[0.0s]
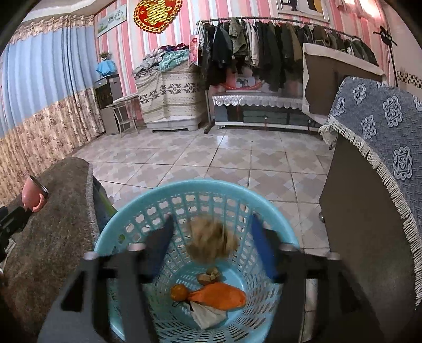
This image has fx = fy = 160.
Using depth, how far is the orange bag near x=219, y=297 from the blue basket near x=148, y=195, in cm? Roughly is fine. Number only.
25
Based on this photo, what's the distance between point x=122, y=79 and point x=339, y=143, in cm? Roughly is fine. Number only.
298
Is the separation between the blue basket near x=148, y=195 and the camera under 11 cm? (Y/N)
N
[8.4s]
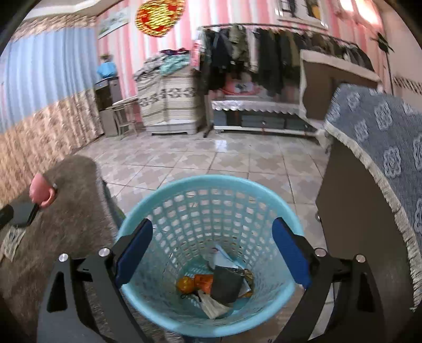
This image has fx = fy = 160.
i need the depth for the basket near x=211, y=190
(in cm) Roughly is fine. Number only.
30
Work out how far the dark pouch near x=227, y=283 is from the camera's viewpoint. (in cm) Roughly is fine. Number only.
26
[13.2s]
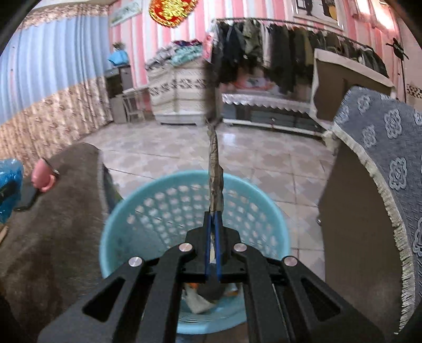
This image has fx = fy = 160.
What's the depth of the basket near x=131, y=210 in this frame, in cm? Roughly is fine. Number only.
23
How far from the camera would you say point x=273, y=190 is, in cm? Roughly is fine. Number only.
96
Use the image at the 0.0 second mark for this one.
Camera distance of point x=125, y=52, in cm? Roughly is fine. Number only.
181
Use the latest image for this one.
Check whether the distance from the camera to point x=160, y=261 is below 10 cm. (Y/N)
Y
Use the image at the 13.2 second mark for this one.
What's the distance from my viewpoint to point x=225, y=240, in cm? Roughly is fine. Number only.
9
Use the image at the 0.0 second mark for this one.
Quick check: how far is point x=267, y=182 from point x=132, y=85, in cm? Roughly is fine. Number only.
252
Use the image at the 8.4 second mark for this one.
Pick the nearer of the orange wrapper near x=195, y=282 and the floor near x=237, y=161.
orange wrapper
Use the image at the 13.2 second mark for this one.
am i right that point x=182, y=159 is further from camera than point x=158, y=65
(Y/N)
N
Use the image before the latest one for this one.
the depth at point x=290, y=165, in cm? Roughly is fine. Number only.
123
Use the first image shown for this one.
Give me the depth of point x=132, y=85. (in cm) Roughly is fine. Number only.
216
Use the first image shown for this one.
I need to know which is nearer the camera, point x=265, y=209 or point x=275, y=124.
point x=265, y=209
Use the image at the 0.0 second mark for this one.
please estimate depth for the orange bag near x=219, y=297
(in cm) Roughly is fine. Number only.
26
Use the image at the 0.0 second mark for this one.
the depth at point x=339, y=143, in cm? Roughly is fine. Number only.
49
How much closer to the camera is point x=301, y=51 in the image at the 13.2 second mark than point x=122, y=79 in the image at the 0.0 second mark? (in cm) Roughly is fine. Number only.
107
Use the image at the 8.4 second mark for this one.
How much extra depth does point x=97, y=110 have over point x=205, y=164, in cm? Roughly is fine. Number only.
92
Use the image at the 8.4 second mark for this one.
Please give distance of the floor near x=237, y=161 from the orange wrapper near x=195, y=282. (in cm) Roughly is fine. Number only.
111
